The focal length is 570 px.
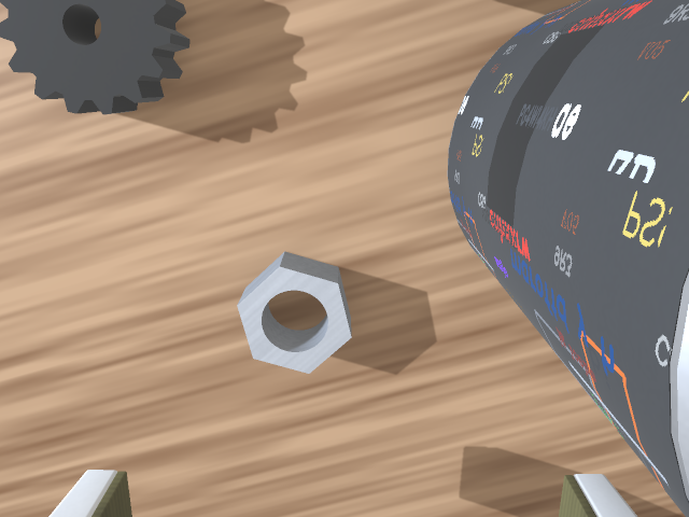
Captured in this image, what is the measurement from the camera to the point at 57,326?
0.158 meters

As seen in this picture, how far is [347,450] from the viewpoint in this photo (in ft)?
0.556

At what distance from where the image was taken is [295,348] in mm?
147

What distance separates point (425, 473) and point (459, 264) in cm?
6.6

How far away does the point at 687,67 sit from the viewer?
5.2cm

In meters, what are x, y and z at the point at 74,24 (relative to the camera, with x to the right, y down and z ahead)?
(-0.059, -0.051, 0.126)

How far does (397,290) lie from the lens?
155 millimetres

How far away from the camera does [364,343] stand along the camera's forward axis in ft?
0.524

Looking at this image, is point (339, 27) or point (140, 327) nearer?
point (339, 27)

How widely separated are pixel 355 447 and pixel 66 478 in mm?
87

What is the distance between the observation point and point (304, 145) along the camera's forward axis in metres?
0.144

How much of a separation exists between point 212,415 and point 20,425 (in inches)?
2.21

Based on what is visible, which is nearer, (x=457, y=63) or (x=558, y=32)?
(x=558, y=32)

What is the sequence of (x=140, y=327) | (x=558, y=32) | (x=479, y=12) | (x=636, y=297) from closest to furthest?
(x=636, y=297) < (x=558, y=32) < (x=479, y=12) < (x=140, y=327)

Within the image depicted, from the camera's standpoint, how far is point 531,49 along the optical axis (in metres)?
0.106

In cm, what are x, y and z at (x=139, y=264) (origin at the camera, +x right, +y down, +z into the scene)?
(-5.5, 0.2, 15.3)

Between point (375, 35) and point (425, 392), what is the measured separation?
9.7 centimetres
